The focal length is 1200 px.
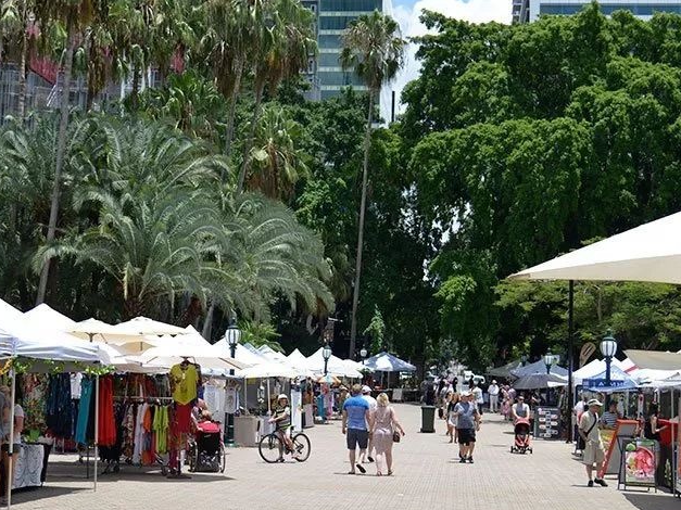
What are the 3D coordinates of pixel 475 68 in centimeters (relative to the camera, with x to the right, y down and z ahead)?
(600, -831, 5382)

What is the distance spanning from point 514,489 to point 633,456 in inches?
125

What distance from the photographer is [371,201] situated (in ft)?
205

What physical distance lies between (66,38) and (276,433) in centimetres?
1721

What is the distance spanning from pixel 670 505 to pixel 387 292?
128 ft

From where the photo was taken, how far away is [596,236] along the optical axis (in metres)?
48.4

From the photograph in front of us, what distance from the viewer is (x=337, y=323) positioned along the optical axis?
251 ft

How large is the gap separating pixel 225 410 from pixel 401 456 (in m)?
5.59

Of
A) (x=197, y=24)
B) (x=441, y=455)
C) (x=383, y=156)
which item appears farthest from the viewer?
(x=383, y=156)

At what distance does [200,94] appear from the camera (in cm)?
4914

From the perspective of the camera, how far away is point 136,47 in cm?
4137

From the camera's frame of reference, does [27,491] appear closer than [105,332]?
Yes

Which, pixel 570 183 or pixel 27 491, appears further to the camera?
pixel 570 183

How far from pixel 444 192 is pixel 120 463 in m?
31.1

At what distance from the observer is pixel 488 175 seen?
50.6 m

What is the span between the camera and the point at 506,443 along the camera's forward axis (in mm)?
38257

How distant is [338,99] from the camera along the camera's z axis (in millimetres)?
68542

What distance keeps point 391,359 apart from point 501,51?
50.2ft

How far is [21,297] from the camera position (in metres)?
40.6

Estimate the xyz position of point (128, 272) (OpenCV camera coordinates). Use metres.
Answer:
(-6.38, 0.54, 36.15)

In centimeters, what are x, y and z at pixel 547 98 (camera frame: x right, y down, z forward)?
(929, -704, 5422)

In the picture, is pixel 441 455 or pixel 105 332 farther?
pixel 441 455

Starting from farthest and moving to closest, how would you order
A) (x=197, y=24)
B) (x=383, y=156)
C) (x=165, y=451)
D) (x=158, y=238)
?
(x=383, y=156) → (x=197, y=24) → (x=158, y=238) → (x=165, y=451)
